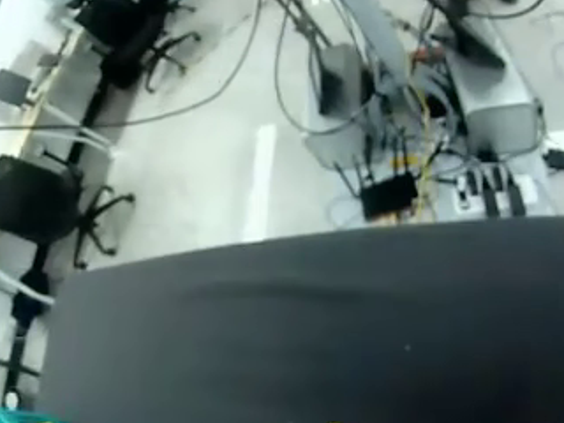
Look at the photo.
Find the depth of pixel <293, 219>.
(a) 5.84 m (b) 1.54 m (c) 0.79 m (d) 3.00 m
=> (b)
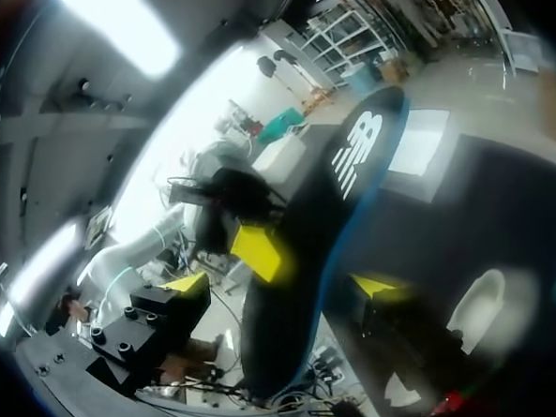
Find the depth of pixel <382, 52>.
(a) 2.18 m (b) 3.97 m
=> (a)
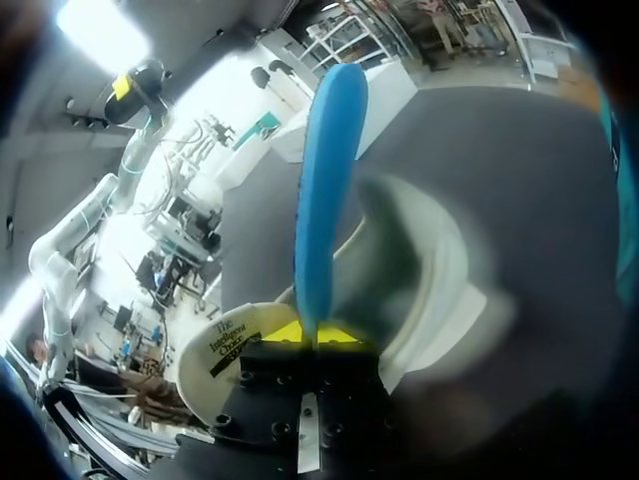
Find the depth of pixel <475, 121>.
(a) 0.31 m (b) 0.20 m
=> (b)
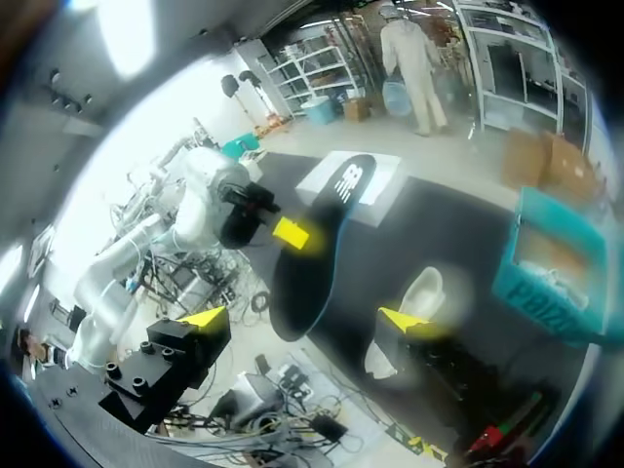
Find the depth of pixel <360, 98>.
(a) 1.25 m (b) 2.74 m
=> (b)
